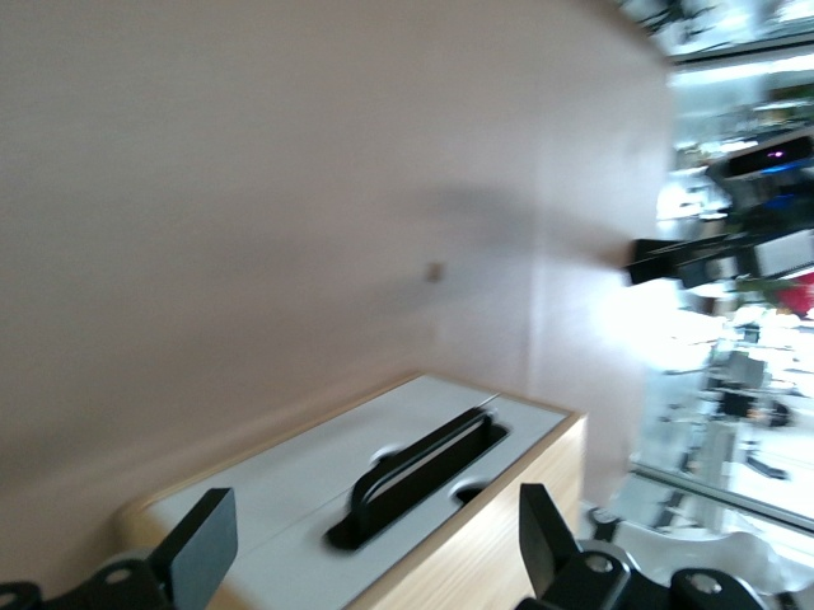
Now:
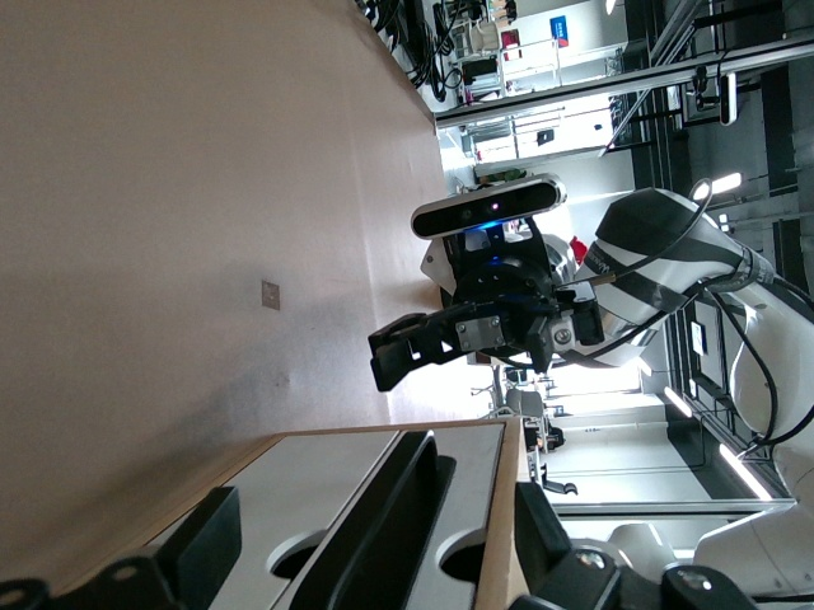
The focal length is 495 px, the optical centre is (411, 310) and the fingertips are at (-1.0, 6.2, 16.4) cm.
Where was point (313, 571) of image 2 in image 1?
[375, 469]
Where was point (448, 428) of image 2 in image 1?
[526, 406]
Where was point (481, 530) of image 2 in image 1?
[490, 481]
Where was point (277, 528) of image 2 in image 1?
[383, 437]
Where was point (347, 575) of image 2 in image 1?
[389, 476]
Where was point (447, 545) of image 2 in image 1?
[465, 481]
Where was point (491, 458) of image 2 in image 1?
[534, 439]
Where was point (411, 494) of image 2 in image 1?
[473, 442]
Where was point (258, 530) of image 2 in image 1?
[375, 435]
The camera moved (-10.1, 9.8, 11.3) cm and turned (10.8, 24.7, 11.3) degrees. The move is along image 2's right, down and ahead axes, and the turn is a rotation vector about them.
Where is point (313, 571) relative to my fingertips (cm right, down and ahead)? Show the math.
Same point in image 1: (375, 469)
Lens distortion: small
With the camera's turn undone = (375, 469) rotated by (-10.8, -24.7, -11.3) degrees = (177, 639)
Disparity in x = 177 − 313 = -136 px
Pixels from centre = 177 − 411 = -234 px
Depth = (focal length × move right − pixels from centre × move ahead) / disparity = (495 × (-10.1) − (-234) × 11.3) / (-136) = (-4999.5 − (-2644.2)) / (-136) = -2355.3 / (-136) = 17.3 cm
Right of the camera = (x − centre x) × depth / focal length = (313 − 411) × 17.3 / 495 = -3.4 cm
Down from the camera = (y − centre y) × depth / focal length = (571 − 310) × 17.3 / 495 = 9.1 cm
From the fingertips = (right, down, depth) − fingertips = (-3.4, 9.1, 17.3) − (-1.0, 6.2, 16.4) = (-2.4, 2.9, 0.9) cm
Between the fingers? no
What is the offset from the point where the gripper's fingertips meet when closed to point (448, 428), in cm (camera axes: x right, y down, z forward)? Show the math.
Same point in image 1: (526, 406)
Lens distortion: small
With the camera's turn undone = (526, 406) rotated by (-10.8, -24.7, -11.3) degrees = (337, 502)
Disparity in x = 337 − 448 = -111 px
Pixels from centre = 337 − 411 = -74 px
Depth = (focal length × move right − pixels from centre × move ahead) / disparity = (495 × (-10.1) − (-74) × 11.3) / (-111) = (-4999.5 − (-836.2)) / (-111) = -4163.3 / (-111) = 37.5 cm
Right of the camera = (x − centre x) × depth / focal length = (448 − 411) × 37.5 / 495 = 2.8 cm
Down from the camera = (y − centre y) × depth / focal length = (428 − 310) × 37.5 / 495 = 8.9 cm
From the fingertips = (right, down, depth) − fingertips = (2.8, 8.9, 37.5) − (-1.0, 6.2, 16.4) = (3.8, 2.7, 21.1) cm
Between the fingers? no
